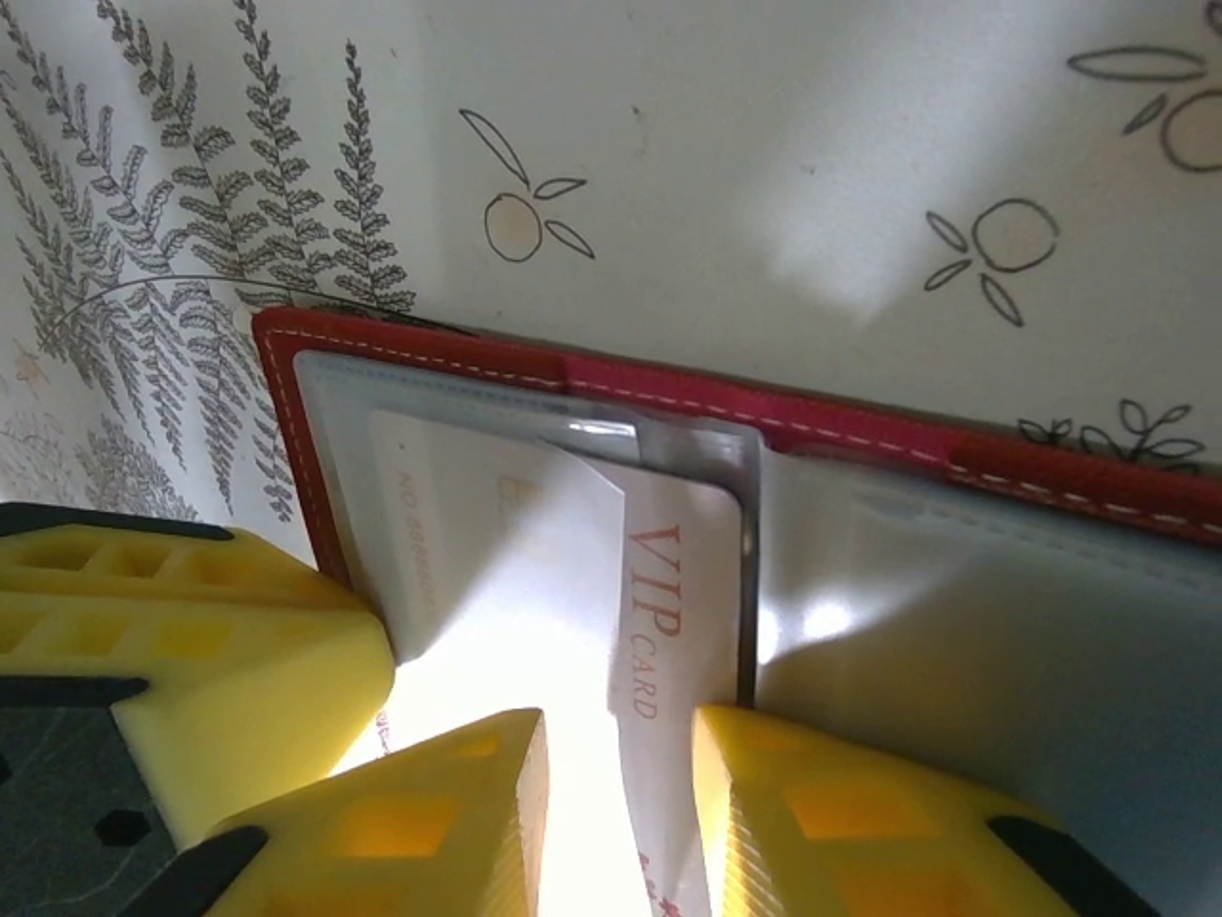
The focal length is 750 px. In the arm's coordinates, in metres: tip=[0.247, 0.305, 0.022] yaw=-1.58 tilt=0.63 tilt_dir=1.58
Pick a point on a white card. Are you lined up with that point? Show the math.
White card: pixel (659, 650)
Where the gripper would land if lowered vertically: (651, 714)
Offset right in the picture ≈ 0.002 m
Offset up in the picture ≈ 0.011 m
Picture right, in the arm's axes = (cos(yaw), sin(yaw)) = (cos(-1.58), sin(-1.58)) = (-0.009, -1.000)
Picture up, in the arm's axes = (-sin(yaw), cos(yaw)) = (1.000, -0.009)
Move = offset right × picture right + offset up × picture up = 0.002 × (-0.009, -1.000) + 0.011 × (1.000, -0.009) = (0.011, -0.002) m
Goal = tip + move = (0.247, 0.305) + (0.011, -0.002) = (0.258, 0.303) m
Distance to move = √(0.011² + (-0.002)²) = 0.011 m
Lined up (within 0.02 m)? 0.011 < 0.02, so yes
